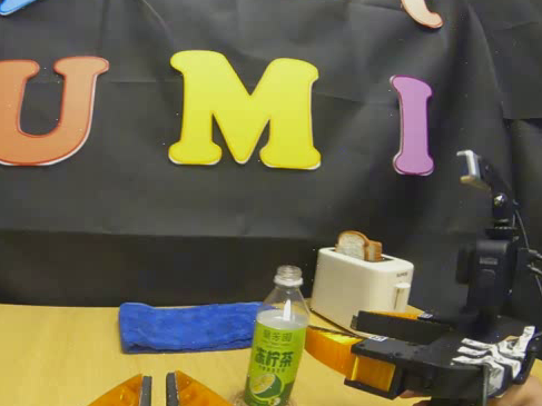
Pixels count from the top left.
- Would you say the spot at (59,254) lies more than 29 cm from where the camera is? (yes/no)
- yes
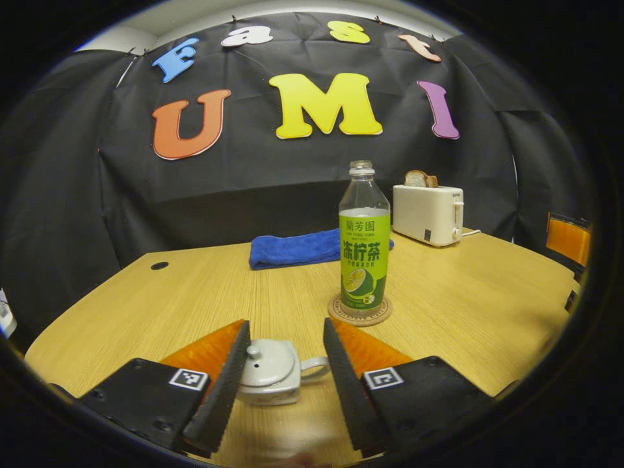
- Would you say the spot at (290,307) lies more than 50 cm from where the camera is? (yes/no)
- no
